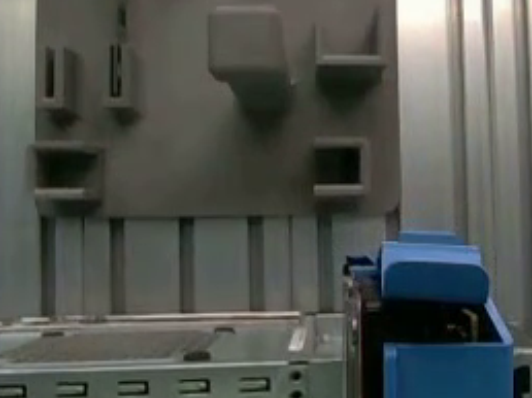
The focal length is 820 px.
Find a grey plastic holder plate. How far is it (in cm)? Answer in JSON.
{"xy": [215, 69], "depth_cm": 33.0}
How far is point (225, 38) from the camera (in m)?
0.330
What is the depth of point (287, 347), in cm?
32.9
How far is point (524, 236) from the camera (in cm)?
47.5
